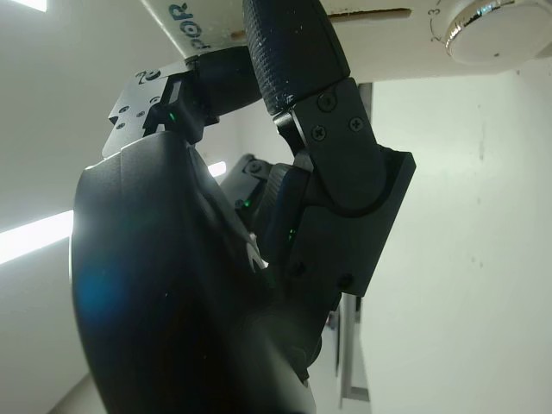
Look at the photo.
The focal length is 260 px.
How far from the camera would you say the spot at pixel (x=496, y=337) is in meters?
0.159 metres

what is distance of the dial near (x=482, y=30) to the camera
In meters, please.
0.084 metres

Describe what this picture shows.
A black robotic hand with jointed fingers and small green lights is held close to a pale appliance-like panel that has a round knob and some printed lettering.

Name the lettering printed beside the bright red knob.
The knob is white, not red.

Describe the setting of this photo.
It looks like an indoor space with pale walls and bright strip lights.

